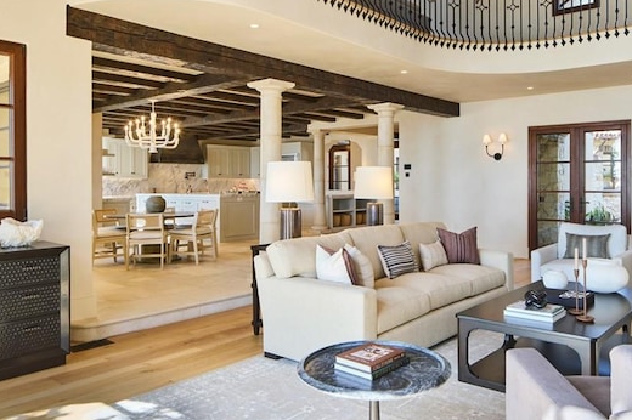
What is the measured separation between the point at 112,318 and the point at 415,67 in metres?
4.41

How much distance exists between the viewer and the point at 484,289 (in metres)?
4.63

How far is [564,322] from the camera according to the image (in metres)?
3.06

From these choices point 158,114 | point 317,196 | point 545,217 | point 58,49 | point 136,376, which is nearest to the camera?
point 136,376

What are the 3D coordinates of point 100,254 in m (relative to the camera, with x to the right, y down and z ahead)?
(-3.24, 0.67, 7.97)

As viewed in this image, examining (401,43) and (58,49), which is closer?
(58,49)

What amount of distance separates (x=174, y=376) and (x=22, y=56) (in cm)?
267

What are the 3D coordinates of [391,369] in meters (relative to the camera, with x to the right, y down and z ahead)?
(0.32, 0.67, 2.16)

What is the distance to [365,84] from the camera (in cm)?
713

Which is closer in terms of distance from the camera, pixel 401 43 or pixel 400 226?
pixel 400 226

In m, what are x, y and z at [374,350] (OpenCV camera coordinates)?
(0.26, 0.62, 2.26)

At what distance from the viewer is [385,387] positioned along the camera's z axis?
2.01 m

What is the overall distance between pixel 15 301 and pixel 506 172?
7455mm

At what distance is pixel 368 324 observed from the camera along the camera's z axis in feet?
10.9

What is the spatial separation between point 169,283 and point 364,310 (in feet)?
11.6

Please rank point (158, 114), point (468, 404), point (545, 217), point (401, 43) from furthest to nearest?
point (158, 114) > point (545, 217) > point (401, 43) > point (468, 404)

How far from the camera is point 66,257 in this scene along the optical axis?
3766 mm

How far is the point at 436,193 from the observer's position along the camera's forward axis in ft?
31.2

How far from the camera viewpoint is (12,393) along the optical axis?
3.27 metres

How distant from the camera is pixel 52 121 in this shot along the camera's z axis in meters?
4.19

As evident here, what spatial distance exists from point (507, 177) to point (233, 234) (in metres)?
5.30

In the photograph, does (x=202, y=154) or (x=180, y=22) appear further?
(x=202, y=154)

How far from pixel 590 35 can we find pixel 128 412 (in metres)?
6.32
